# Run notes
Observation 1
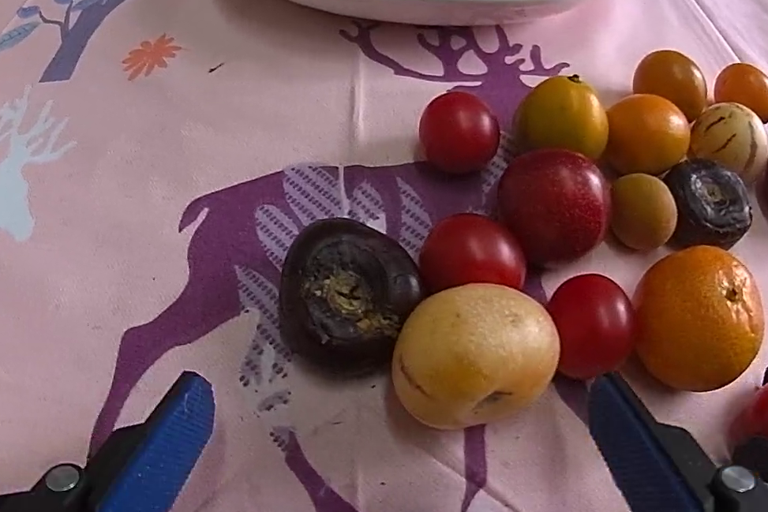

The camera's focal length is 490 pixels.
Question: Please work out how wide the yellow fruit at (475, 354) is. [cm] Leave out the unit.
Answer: 4.2

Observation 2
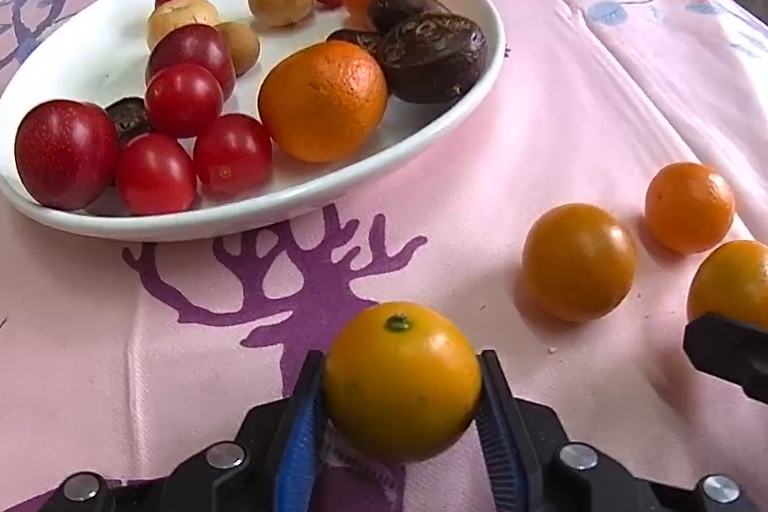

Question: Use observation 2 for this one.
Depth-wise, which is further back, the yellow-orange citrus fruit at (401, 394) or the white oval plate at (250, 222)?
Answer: white oval plate

